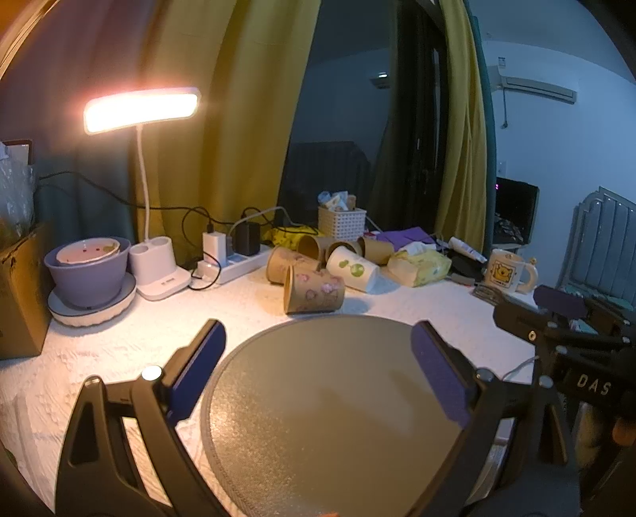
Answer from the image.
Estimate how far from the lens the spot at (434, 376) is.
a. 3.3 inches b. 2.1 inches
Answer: a.
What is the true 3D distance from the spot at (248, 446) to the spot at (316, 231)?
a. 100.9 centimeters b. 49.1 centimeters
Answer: b.
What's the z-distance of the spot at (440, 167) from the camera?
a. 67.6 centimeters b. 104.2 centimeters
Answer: b.
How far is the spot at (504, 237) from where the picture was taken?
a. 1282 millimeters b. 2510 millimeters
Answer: a.
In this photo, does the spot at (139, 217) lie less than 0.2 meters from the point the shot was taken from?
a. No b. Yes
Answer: a.
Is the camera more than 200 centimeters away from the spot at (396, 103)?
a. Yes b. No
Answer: b.
